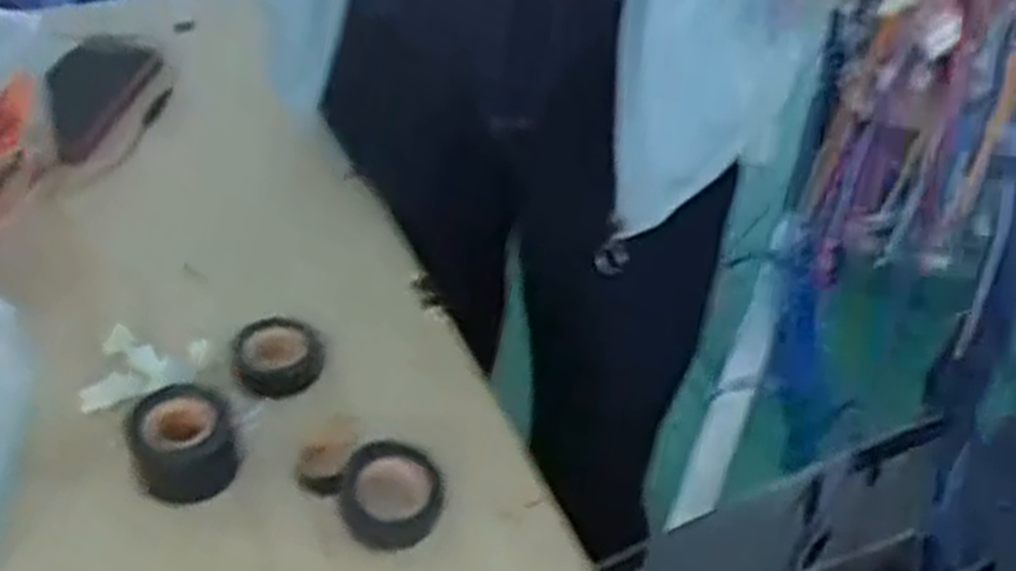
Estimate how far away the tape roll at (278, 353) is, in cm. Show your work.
Edges: (232, 357), (325, 357)
Actual size ≈ 5.8 cm
Size in the image = 325 − 232 = 93 px
Focal length ≈ 1090 px
Distance from the camera = focal length × actual size ÷ size in the image = 1090 × 5.8 ÷ 93 = 68.0 cm
